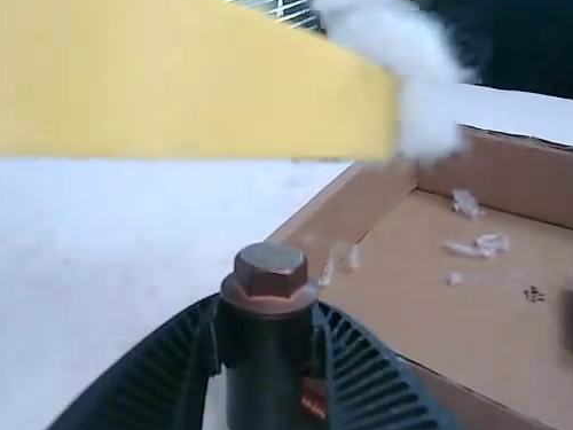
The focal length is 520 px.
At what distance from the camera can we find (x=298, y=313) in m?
0.115

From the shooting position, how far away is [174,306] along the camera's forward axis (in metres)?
0.239

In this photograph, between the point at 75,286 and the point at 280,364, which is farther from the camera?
the point at 75,286

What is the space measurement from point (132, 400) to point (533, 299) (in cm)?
19.8

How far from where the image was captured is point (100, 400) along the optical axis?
0.090m

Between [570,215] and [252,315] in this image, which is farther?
[570,215]

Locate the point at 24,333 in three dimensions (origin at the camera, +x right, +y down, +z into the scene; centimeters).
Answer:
(-11.8, 5.3, 23.0)

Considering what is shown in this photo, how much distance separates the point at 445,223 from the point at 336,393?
0.208 metres

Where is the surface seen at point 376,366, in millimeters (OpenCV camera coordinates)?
(18, 30, 102)

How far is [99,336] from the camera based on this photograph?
227mm

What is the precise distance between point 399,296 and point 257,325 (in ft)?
0.451

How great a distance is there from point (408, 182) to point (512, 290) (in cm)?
9.1

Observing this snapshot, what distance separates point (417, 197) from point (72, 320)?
0.198 m

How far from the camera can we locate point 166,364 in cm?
10.2

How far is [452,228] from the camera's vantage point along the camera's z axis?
0.919 ft

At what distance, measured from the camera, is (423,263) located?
0.258m

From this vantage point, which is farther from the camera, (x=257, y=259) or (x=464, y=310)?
(x=464, y=310)

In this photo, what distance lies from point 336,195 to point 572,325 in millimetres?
114

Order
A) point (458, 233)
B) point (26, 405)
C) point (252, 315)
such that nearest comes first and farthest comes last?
point (252, 315) < point (26, 405) < point (458, 233)

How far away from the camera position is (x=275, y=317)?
11.3 cm

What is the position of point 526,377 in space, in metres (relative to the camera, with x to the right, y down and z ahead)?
(0.092, 0.062, 0.198)

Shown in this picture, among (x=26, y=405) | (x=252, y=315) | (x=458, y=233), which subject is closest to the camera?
(x=252, y=315)

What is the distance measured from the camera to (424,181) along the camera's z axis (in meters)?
0.312
